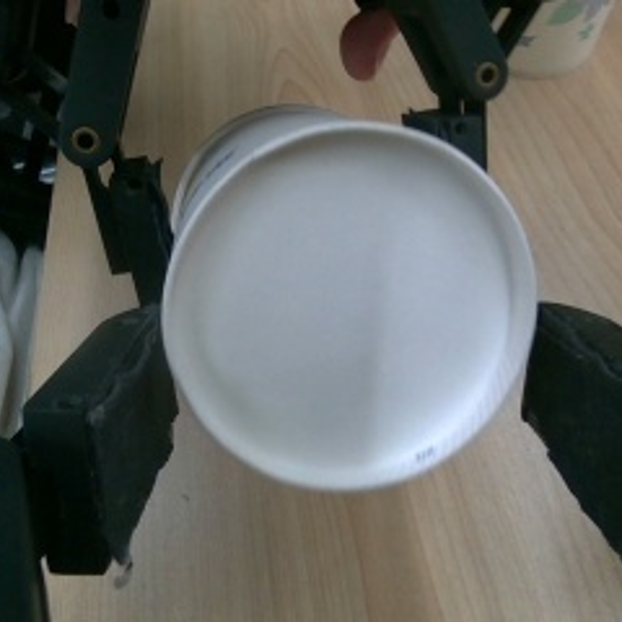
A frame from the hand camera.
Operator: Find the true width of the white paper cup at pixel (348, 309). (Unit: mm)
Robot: 54
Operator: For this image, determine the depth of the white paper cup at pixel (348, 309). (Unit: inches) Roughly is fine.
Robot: 3
